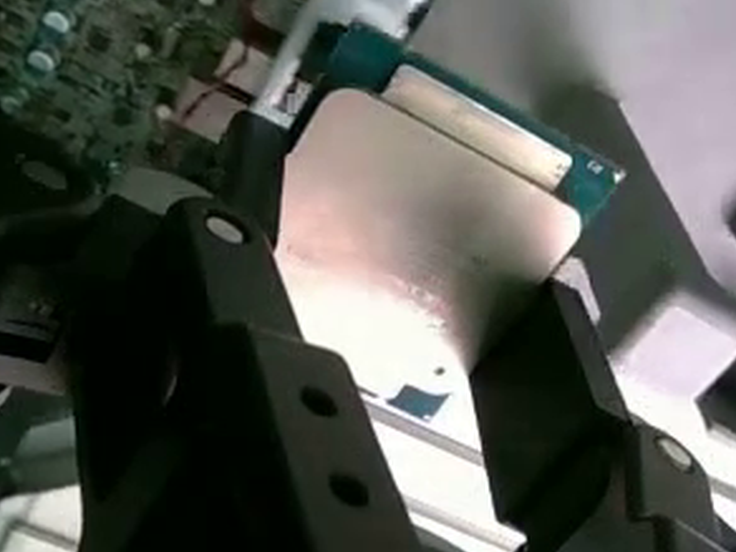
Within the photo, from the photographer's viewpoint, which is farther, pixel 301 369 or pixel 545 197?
pixel 545 197

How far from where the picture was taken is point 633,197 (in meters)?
0.293

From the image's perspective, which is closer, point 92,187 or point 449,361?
point 92,187

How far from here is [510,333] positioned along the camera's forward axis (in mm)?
154

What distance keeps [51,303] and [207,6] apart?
0.791 ft

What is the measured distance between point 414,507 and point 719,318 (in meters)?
0.257

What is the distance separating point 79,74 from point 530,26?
0.507ft

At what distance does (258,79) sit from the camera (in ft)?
1.015

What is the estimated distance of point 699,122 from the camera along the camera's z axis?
1.198 feet

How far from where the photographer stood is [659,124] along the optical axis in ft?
1.200

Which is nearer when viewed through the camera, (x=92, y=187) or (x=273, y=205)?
(x=92, y=187)

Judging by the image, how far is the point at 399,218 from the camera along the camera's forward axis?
142 millimetres

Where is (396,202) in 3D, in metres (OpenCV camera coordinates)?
(0.004, -0.010, 0.141)

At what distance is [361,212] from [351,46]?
23 mm

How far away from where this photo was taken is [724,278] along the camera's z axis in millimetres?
400

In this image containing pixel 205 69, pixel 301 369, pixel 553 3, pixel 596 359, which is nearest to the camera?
pixel 301 369

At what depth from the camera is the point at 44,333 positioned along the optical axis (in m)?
0.104

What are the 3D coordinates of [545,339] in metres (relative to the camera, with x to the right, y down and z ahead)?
(0.025, 0.009, 0.145)

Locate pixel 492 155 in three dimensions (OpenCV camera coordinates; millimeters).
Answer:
(17, -17, 141)

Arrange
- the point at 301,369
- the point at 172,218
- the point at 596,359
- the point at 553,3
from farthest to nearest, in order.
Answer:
the point at 553,3
the point at 596,359
the point at 172,218
the point at 301,369

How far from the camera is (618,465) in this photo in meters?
0.119

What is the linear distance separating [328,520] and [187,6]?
0.280 m

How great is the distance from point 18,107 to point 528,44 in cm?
17.6
